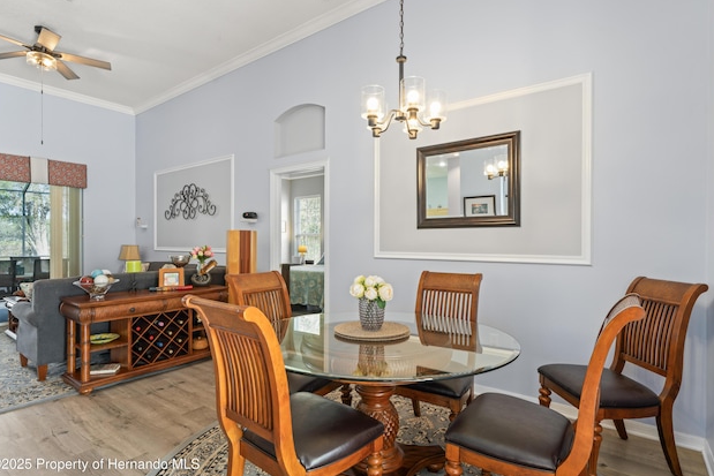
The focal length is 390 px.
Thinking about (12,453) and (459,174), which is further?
(459,174)

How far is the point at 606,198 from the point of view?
251 cm

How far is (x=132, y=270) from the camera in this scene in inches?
154

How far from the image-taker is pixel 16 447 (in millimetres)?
2284

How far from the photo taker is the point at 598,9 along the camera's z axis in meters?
2.56

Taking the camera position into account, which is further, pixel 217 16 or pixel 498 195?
pixel 217 16

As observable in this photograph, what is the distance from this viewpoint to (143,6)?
384 cm

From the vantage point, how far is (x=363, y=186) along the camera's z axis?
3.72 meters

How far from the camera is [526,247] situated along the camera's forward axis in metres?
2.82

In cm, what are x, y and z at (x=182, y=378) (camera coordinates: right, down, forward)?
(-155, 125, 343)

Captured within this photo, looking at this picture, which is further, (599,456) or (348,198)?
(348,198)

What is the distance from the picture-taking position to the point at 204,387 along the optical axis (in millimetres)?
3201

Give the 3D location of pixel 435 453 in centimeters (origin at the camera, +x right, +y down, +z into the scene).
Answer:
(42, 114, 204)

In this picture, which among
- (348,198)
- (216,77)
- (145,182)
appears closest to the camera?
(348,198)

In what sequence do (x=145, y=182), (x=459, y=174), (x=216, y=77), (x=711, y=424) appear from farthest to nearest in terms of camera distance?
(x=145, y=182) > (x=216, y=77) > (x=459, y=174) > (x=711, y=424)

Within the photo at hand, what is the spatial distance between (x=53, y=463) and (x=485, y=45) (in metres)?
3.94

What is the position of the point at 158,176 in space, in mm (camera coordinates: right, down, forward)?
(-3247, -998, 6341)

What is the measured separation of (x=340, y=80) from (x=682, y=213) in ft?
9.94

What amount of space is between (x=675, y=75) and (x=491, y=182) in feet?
4.01

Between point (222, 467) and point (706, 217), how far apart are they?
120 inches

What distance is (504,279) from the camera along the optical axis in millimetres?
2915

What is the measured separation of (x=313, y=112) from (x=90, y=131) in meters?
4.32

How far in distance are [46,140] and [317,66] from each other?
461cm
